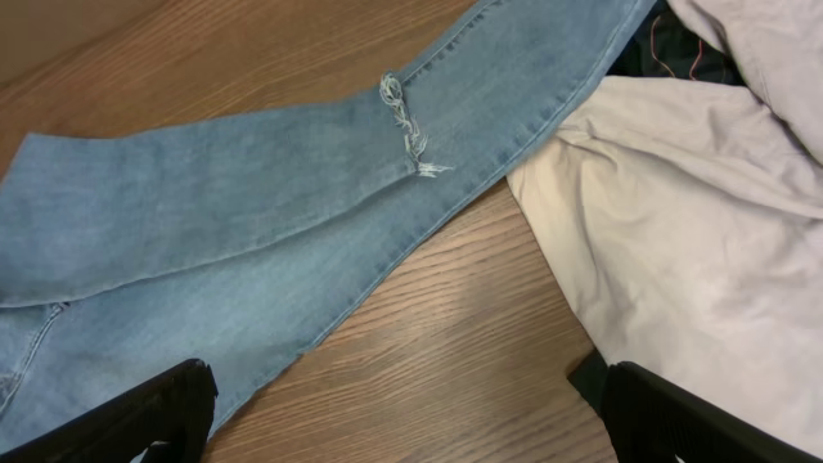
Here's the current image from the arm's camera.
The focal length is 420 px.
if the gripper stays where it is, does the denim located at column 203, row 237 have to go left to line up with it? (yes/no) Answer: No.
answer left or right: which way must the white garment located at column 666, row 192 move to be horizontally centred in the image? Answer: Left.
Does moving the gripper forward 10 centimetres result in the fingertips stopping short of the denim located at column 203, row 237? (yes/no) Answer: Yes.
Would a 58 centimetres advance along the gripper axis leave the fingertips short of the level of the white garment located at column 666, row 192? (yes/no) Answer: No.
